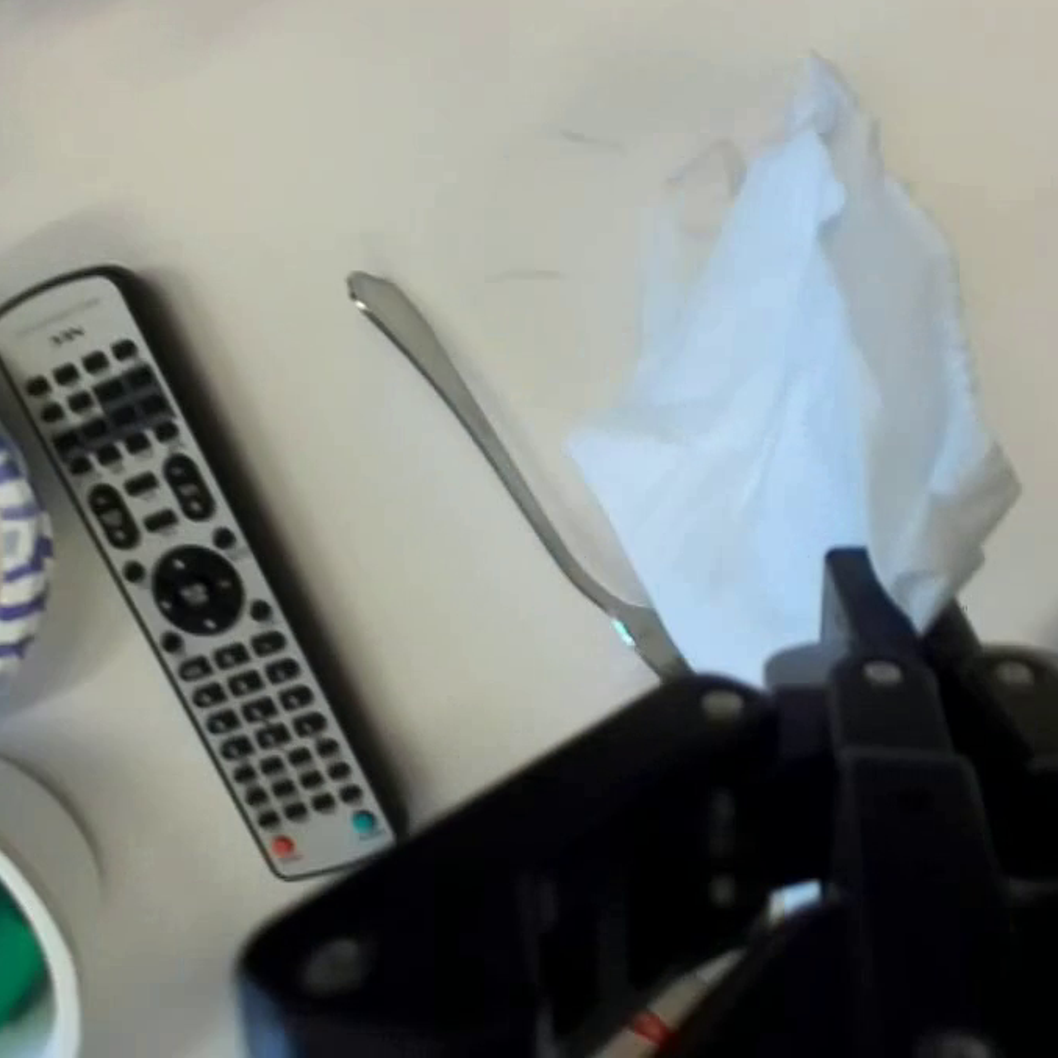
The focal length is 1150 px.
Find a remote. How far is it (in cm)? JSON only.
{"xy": [78, 336], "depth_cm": 33.1}
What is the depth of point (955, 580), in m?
0.158
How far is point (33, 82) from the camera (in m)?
0.334
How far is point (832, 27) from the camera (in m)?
0.307
